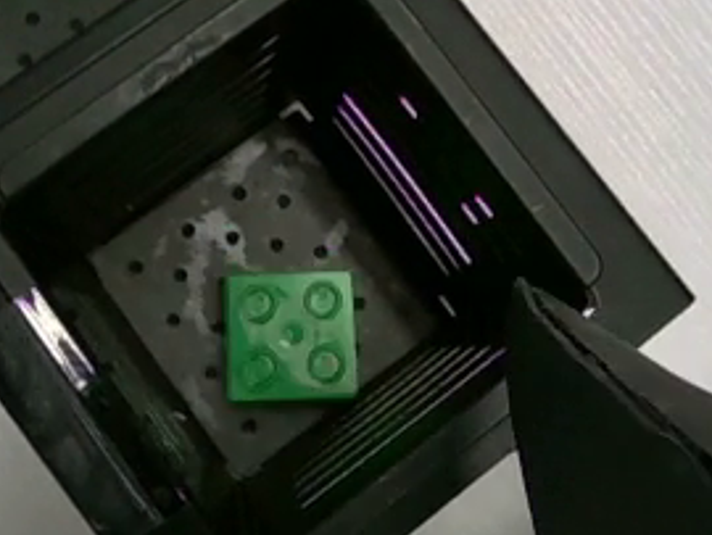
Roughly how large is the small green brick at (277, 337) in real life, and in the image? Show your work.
Real span ~ 3.4 cm
Endpoints: (228, 339), (355, 334)
Span in pixels = sqrt((355 - 228)**2 + (339 - 334)**2) = 127 px
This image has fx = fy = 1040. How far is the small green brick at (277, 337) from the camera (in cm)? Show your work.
Distance from the camera = focal length * real span / span in pixels = 1040 * 3.4 / 127 = 27.8 cm
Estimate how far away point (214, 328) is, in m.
0.29
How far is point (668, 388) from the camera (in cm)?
10.5
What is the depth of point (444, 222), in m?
0.23
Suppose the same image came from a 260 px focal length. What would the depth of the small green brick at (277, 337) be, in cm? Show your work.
Distance from the camera = focal length * real span / span in pixels = 260 * 3.4 / 127 = 7.0 cm
